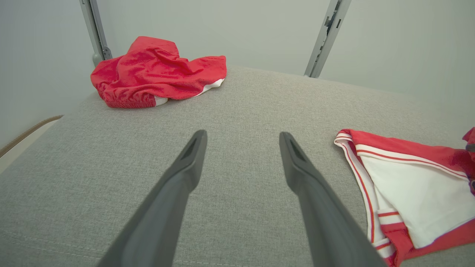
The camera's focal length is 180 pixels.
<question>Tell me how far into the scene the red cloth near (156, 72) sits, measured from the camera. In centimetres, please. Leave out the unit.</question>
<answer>34.1</answer>
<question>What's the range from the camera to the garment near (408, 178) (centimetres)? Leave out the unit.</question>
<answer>23.4</answer>
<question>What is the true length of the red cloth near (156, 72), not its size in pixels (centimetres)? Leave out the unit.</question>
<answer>27.2</answer>
